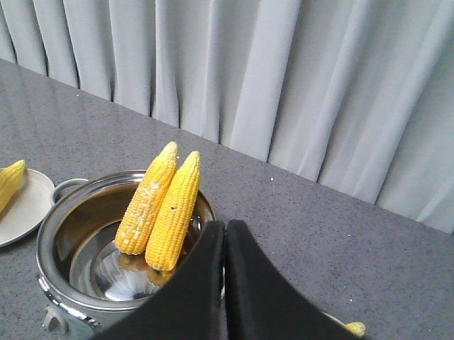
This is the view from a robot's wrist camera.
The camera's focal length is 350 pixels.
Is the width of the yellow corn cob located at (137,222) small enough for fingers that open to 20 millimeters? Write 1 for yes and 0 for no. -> 0
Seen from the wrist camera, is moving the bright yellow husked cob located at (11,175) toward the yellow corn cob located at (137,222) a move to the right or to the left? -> Right.
